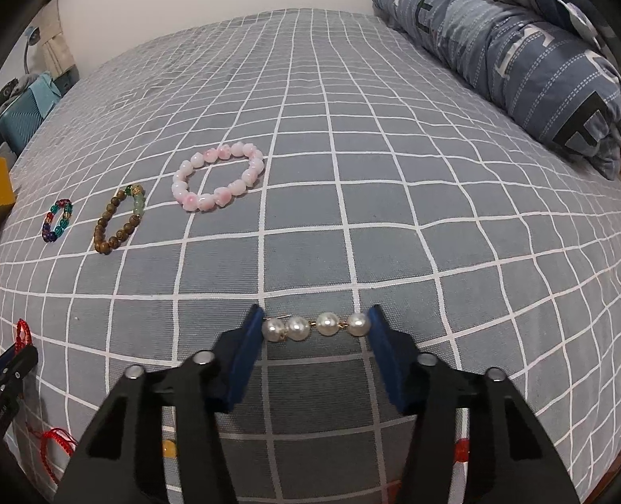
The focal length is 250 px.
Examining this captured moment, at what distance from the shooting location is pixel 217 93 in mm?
286

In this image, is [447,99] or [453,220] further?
[447,99]

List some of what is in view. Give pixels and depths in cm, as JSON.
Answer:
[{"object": "grey checked sheet", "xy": [392, 191], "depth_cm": 15.9}]

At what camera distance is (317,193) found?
15.7 centimetres

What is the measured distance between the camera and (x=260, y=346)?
105mm

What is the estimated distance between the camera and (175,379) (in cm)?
6.2

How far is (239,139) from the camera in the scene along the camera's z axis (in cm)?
20.0

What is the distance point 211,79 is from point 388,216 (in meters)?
0.411

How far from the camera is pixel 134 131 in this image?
241 mm

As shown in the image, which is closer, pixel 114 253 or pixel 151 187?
pixel 114 253

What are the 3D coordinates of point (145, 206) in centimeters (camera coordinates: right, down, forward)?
(-12.7, -3.4, 15.6)

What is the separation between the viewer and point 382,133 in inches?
7.99

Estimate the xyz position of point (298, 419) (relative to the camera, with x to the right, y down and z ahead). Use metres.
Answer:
(-0.006, 0.075, 0.092)

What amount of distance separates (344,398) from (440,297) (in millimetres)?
73

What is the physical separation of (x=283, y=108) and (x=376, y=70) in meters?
0.243

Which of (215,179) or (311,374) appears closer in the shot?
(311,374)

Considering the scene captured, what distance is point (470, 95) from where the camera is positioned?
322mm

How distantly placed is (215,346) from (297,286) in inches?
2.18
